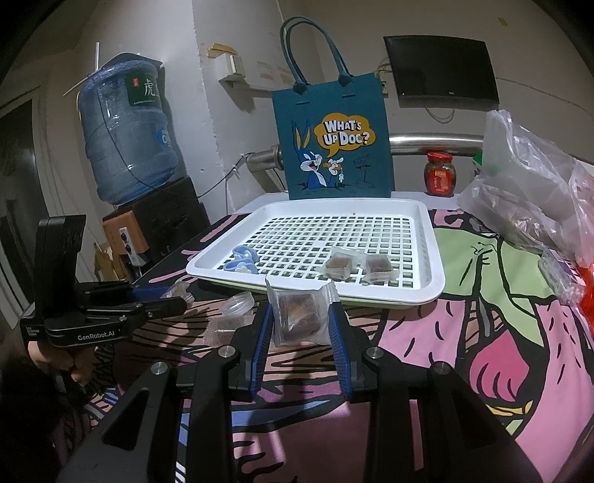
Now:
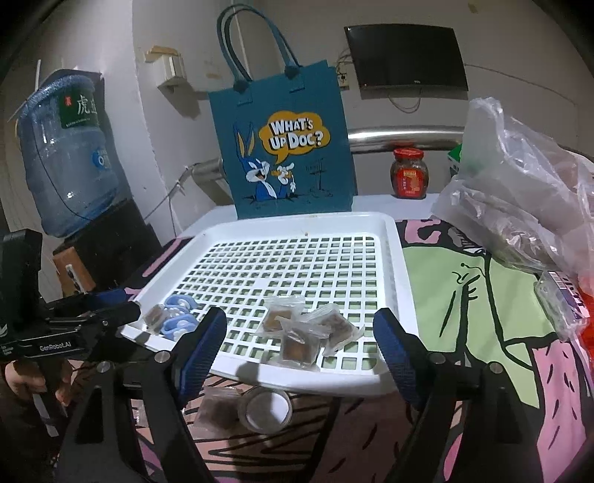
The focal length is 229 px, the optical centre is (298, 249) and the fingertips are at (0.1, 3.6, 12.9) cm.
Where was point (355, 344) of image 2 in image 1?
[396, 281]
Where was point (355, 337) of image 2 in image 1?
[396, 277]
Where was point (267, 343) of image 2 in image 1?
[329, 279]
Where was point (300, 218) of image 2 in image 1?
[349, 200]
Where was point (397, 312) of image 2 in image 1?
[428, 267]
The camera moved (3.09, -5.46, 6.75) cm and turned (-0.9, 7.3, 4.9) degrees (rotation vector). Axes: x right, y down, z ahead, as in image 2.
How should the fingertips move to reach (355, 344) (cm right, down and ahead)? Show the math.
Same point in image 1: (396, 281)
Lens distortion: too large to triangulate
Estimated depth ~ 17.2 cm
Right of the camera ~ 4.7 cm
Down from the camera ~ 7.8 cm
Offset = (right, down, depth) - fingertips = (4.7, 7.8, 17.2) - (0.1, 3.6, 12.9) = (4.6, 4.2, 4.3) cm
If I closed now, would that point be between the fingertips? no
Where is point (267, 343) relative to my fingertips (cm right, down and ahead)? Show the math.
Same point in image 1: (329, 279)
Lens distortion: too large to triangulate
Estimated depth ~ 19.0 cm
Right of the camera ~ -2.8 cm
Down from the camera ~ 8.4 cm
Offset = (right, down, depth) - fingertips = (-2.8, 8.4, 19.0) - (0.1, 3.6, 12.9) = (-2.9, 4.8, 6.1) cm
If I closed now, would that point be between the fingertips? no
